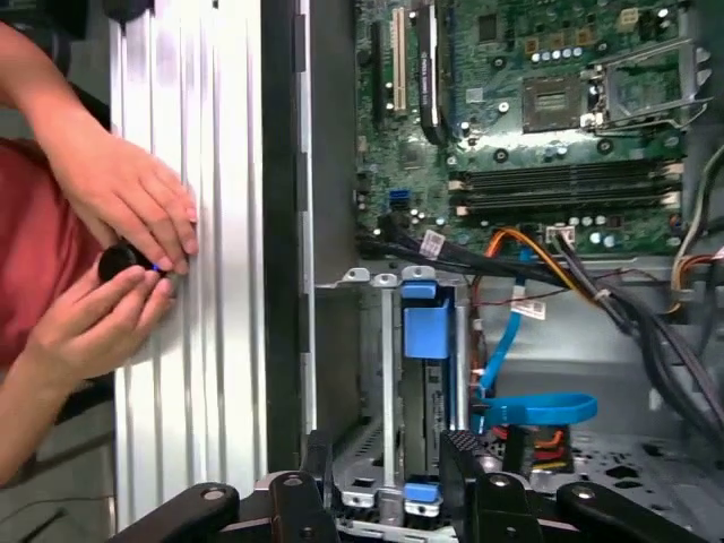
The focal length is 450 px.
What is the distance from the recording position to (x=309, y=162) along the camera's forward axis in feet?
0.797

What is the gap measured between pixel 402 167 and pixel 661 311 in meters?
0.227

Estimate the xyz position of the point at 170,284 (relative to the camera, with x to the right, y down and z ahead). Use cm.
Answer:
(-19.3, 0.8, 45.6)

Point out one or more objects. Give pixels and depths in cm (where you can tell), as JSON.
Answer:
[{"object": "drive cage", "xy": [353, 447], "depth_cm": 31.2}, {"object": "bright blue cable", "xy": [543, 408]}]

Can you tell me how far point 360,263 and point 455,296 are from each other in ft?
0.542

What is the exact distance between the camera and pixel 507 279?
12.73 inches

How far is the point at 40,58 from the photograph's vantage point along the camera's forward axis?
0.479 meters

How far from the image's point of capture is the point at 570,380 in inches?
14.10

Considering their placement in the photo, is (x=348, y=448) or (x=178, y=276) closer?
(x=348, y=448)

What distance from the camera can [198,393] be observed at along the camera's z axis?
18.25 inches

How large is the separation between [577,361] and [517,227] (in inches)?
4.66

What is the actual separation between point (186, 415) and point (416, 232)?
1.010 feet

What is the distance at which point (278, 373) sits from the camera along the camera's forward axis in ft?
0.793

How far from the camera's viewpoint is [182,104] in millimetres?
473

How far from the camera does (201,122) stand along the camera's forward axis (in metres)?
0.466

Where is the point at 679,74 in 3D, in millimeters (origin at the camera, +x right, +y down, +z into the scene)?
(227, -144, 315)

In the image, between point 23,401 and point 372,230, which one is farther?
point 23,401

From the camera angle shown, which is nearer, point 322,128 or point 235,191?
point 322,128
